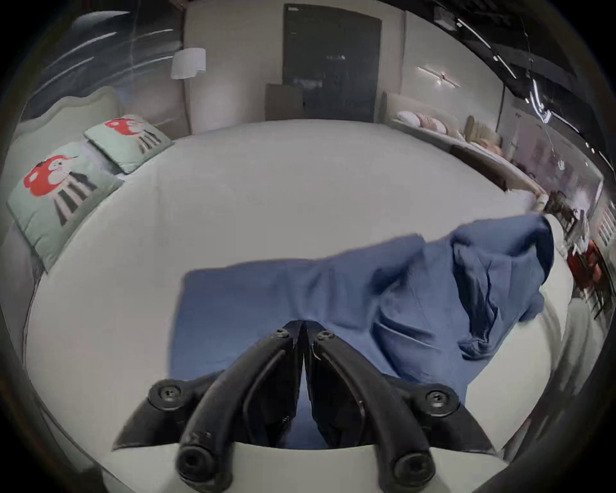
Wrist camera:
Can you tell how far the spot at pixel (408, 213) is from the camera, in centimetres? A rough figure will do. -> About 23 centimetres from the camera.
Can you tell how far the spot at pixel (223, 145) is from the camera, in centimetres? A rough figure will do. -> About 54 centimetres from the camera.
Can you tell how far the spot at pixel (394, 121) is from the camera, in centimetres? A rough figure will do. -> About 208 centimetres from the camera.
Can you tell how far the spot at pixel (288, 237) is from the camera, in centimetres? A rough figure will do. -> About 19 centimetres from the camera.
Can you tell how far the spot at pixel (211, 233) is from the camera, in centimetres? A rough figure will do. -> About 20 centimetres from the camera.
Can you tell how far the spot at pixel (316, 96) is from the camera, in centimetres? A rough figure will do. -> About 205 centimetres from the camera.
